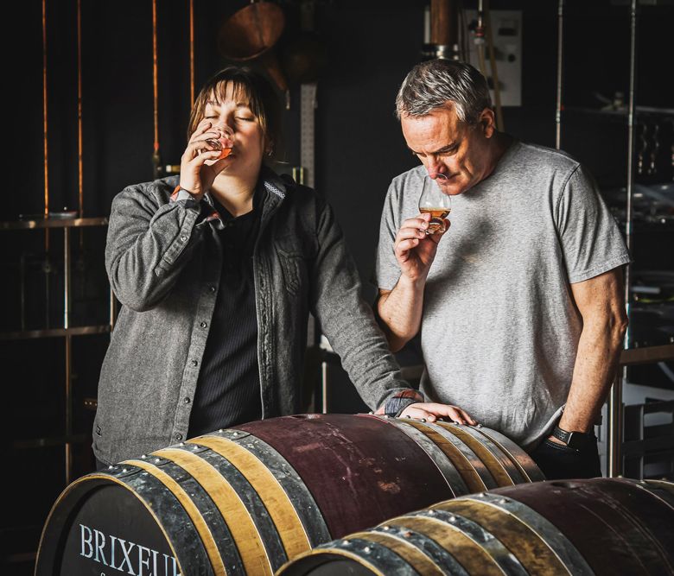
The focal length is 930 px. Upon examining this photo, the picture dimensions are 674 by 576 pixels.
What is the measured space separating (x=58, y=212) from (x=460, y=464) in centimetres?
276

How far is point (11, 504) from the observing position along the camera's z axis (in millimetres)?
3877

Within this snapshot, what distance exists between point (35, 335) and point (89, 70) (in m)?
1.22

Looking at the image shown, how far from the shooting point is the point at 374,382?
6.68 feet

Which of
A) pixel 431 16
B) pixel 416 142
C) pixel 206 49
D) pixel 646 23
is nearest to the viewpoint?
pixel 416 142

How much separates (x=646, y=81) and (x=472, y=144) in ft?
13.1

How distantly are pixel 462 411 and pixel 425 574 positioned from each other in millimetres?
726

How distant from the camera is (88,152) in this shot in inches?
161

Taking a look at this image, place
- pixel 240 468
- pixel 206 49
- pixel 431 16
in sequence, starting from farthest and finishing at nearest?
pixel 206 49, pixel 431 16, pixel 240 468

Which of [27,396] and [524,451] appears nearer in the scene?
[524,451]

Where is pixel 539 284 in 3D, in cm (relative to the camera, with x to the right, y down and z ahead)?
(42, -1, 194)

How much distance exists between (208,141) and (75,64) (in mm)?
2382

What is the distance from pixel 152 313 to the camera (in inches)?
75.7

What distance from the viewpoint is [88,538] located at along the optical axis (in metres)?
1.61

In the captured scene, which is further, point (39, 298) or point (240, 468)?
point (39, 298)

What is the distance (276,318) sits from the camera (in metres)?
1.98

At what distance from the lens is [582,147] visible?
5391mm

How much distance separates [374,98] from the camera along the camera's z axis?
4801 millimetres

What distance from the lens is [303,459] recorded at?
1616mm

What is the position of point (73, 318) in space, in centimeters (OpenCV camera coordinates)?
(-114, 13, 404)

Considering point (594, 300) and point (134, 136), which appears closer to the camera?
point (594, 300)

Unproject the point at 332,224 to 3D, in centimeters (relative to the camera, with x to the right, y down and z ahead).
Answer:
(-1, -15, 216)

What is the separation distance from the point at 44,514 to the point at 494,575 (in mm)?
3131
